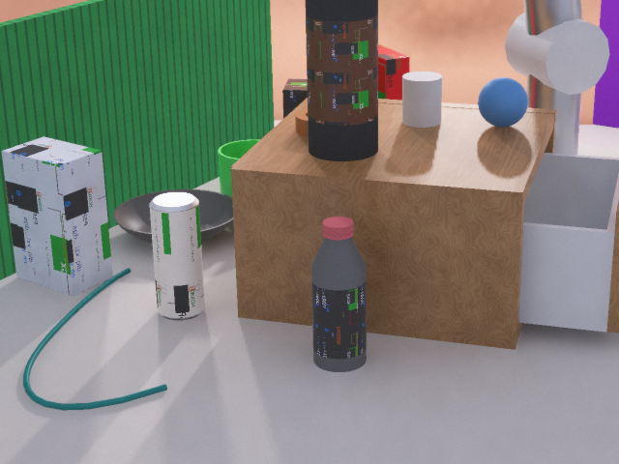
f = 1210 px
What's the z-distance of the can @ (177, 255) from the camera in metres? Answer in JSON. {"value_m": 1.30}
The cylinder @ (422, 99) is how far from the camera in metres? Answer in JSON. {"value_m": 1.39}
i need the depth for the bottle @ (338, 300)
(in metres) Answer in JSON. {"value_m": 1.19}
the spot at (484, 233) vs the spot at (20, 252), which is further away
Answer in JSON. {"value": "spot at (20, 252)"}
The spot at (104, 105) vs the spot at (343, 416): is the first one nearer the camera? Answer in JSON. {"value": false}
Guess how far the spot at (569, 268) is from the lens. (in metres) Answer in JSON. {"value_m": 1.23}
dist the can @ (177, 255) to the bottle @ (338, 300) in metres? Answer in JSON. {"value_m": 0.21}
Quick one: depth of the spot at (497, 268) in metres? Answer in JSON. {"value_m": 1.23}
